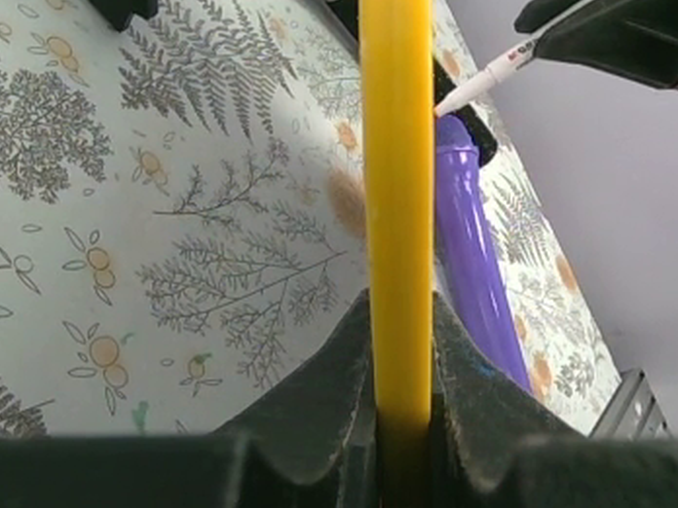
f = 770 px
What's the camera depth reading for pixel <234, 269>, in cm? Return JSON.
Answer:
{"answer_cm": 35.8}
Between pixel <269, 298> and pixel <104, 298>, which is at greater depth? Return JSON.
Answer:
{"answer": "pixel <269, 298>"}
Need depth of pixel <30, 137> from the camera. Give it in cm. Return JSON.
Answer:
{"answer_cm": 29.7}
Work out how far pixel <439, 436> is from the camera's viewpoint. Give it in cm. Return JSON.
Answer:
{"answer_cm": 8.7}
What's the distance to pixel <172, 185> from the camera position, in cm? Return JSON.
Answer:
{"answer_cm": 34.8}
I want to know how far pixel <269, 298> is from pixel <30, 137>. Give it in cm. Return JSON.
Answer:
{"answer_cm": 12.9}
Please compute the straight-line distance between pixel <234, 269> and pixel <439, 436>. Give it in cm. Return JSON.
Answer:
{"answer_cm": 27.8}
What distance separates pixel <197, 320> from the camera, in cm? Return JSON.
Answer:
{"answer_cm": 32.8}
